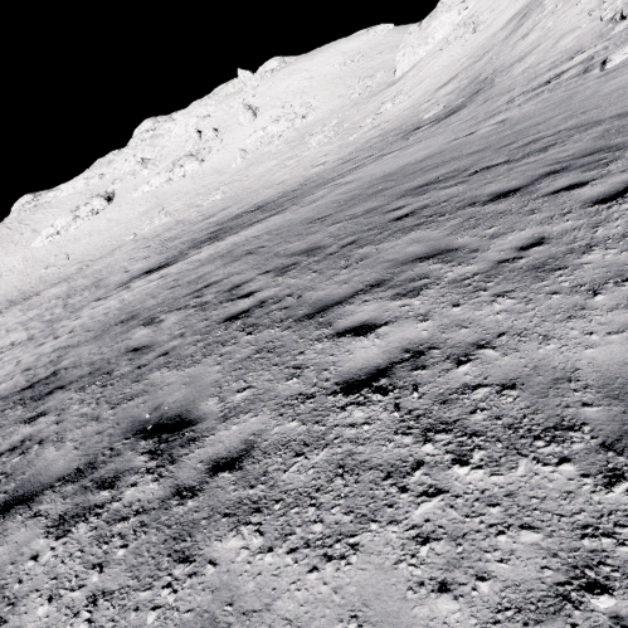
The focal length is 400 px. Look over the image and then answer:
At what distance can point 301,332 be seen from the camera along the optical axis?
5.18 m

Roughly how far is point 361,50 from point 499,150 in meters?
58.1

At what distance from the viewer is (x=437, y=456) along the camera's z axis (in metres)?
2.51

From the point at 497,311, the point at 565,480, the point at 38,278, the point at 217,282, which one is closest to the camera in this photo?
the point at 565,480

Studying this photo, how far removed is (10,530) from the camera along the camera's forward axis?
3800mm

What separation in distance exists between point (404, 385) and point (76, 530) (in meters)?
2.99

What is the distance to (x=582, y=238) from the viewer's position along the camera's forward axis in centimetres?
434

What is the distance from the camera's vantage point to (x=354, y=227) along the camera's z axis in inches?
379

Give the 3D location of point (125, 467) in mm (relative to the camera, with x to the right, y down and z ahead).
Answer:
(-1831, 1504, 3968)

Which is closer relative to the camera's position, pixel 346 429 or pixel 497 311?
pixel 346 429

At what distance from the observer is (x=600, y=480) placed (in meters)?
1.94

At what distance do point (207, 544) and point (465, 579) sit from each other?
168 cm

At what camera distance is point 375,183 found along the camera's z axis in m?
15.3

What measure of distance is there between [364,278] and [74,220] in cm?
6515

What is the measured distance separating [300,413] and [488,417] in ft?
5.31

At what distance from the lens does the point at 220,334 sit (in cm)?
664

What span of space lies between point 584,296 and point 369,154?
27352 mm

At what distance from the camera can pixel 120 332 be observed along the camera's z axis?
409 inches

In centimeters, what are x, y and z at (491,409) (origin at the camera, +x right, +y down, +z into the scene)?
(122, 66, 268)

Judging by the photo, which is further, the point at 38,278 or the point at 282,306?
the point at 38,278

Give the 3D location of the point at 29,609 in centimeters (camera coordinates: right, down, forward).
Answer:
(-195, 204, 279)

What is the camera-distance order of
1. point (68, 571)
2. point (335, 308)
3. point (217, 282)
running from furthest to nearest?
point (217, 282), point (335, 308), point (68, 571)
